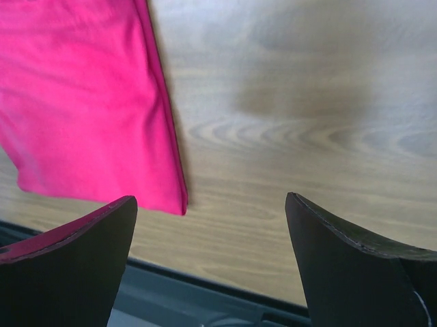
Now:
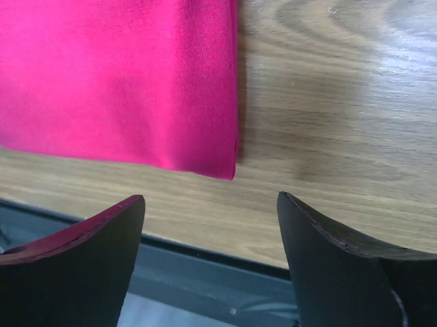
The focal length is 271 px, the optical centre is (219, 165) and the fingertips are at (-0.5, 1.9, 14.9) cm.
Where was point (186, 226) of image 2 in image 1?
[161, 251]
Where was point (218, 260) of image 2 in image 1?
[185, 280]
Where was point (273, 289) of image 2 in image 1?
[227, 306]
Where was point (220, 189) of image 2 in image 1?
[178, 224]
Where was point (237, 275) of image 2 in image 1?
[200, 292]
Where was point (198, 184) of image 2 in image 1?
[164, 220]
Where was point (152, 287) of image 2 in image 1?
[141, 305]
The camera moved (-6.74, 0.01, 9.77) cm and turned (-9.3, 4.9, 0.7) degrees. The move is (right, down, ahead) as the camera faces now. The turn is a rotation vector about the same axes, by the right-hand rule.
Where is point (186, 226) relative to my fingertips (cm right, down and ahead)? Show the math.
Same point in image 1: (161, 251)
Lens distortion: small
Corrected for the turn = (161, 251) rotated by (9.3, -4.9, -0.7) degrees = (140, 207)
Shift in x = 140 − 186 = -46 px
Pixels from centre = 140 − 219 = -79 px
Depth = (focal length × move right − pixels from centre × move ahead) ÷ shift = (271 × (-6.74) − (-79) × 9.77) ÷ (-46) = (-1826.54 − (-771.83)) ÷ (-46) = -1054.71 ÷ (-46) = 22.9 cm
Right of the camera = (x − centre x) × depth ÷ focal length = (186 − 219) × 22.9 ÷ 271 = -2.8 cm
Down from the camera = (y − centre y) × depth ÷ focal length = (226 − 165) × 22.9 ÷ 271 = 5.2 cm
From the fingertips = (right, down, depth) − fingertips = (-2.8, 5.2, 22.9) − (-0.5, 1.9, 14.9) = (-2.3, 3.3, 8.0) cm
Is that point where the fingertips would close? no
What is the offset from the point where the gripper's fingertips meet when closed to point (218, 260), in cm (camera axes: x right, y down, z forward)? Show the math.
Same point in image 1: (185, 280)
Lens distortion: small
Corrected for the turn = (185, 280) rotated by (9.3, -4.9, -0.7) degrees = (165, 233)
Shift in x = 165 − 218 = -53 px
Pixels from centre = 165 − 219 = -54 px
Depth = (focal length × move right − pixels from centre × move ahead) ÷ shift = (271 × (-6.74) − (-54) × 9.77) ÷ (-53) = (-1826.54 − (-527.58)) ÷ (-53) = -1298.96 ÷ (-53) = 24.5 cm
Right of the camera = (x − centre x) × depth ÷ focal length = (218 − 219) × 24.5 ÷ 271 = -0.1 cm
Down from the camera = (y − centre y) × depth ÷ focal length = (260 − 165) × 24.5 ÷ 271 = 8.6 cm
From the fingertips = (right, down, depth) − fingertips = (-0.1, 8.6, 24.5) − (-0.5, 1.9, 14.9) = (0.4, 6.7, 9.6) cm
Is that point where the fingertips would close? no
